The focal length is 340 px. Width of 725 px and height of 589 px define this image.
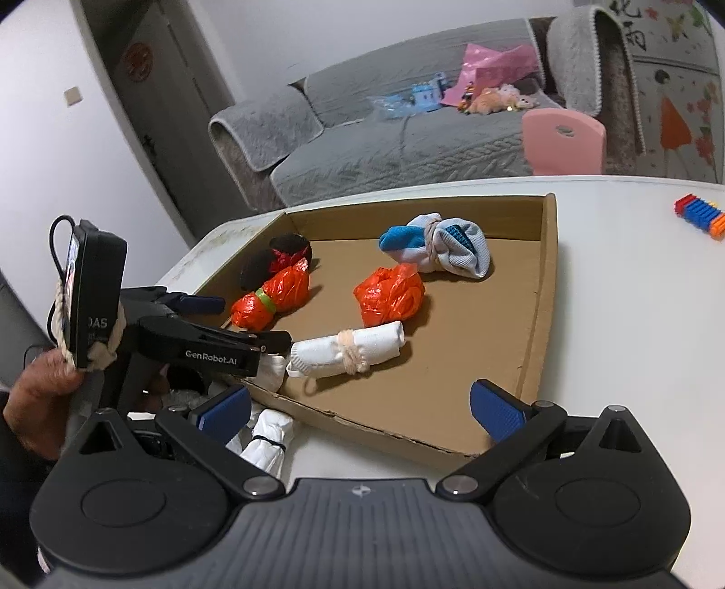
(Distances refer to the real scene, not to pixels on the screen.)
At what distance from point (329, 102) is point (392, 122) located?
1.646ft

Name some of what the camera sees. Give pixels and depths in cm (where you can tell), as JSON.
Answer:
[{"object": "crumpled orange bag", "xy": [390, 294], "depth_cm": 24.0}, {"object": "red tie", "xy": [281, 258]}, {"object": "white sock roll", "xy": [349, 349], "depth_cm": 22.1}, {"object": "black tie", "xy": [268, 444]}, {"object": "green band", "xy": [271, 304]}, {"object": "pink chair", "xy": [562, 140], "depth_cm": 61.5}]

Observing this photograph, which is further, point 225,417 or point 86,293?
point 86,293

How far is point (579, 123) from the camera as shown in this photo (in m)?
0.539

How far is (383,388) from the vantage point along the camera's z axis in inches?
8.65

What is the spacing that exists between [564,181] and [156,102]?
2501 millimetres

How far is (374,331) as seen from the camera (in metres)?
0.223

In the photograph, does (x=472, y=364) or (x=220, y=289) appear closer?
(x=472, y=364)

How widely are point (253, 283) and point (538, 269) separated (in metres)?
0.266

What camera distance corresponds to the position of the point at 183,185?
217.6 centimetres

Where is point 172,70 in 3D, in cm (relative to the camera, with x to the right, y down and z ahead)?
(-122.0, -154.6, 153.1)

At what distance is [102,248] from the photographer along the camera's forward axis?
0.146 metres

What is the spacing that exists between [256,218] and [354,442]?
1.710ft

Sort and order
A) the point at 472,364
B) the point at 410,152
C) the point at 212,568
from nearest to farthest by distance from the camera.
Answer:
the point at 212,568
the point at 472,364
the point at 410,152

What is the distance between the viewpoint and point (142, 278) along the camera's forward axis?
4.383 feet

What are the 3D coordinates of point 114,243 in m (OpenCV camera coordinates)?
(-0.140, -0.037, 0.153)

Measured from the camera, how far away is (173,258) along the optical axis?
1486 millimetres

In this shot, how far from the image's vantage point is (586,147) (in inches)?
21.61
